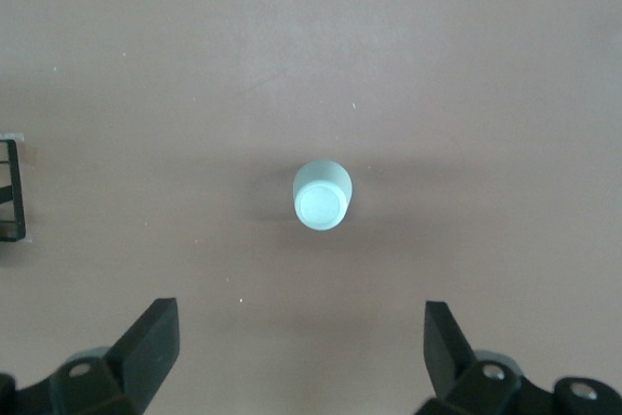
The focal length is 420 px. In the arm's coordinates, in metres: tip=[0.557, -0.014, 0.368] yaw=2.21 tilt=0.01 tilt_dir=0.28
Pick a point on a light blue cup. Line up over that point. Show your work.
Light blue cup: pixel (322, 184)
Spot straight below the gripper: (322, 178)
Gap right in the picture: about 0.001 m
Gap up in the picture: about -0.004 m
Picture right, in the arm's axes = (cos(yaw), sin(yaw)) = (cos(2.21), sin(2.21)) = (-0.597, 0.803)
Picture up, in the arm's axes = (-sin(yaw), cos(yaw)) = (-0.803, -0.597)
Move = gap right * picture right + gap up * picture up = 0.001 * (-0.597, 0.803) + (-0.004) * (-0.803, -0.597) = (0.003, 0.003) m
Goal = tip + move = (0.557, -0.014) + (0.003, 0.003) = (0.560, -0.011) m
Distance to move = sqrt(0.003^2 + 0.003^2) = 0.004 m
Lined up before moving (within 0.02 m)? 0.004 < 0.02, so yes
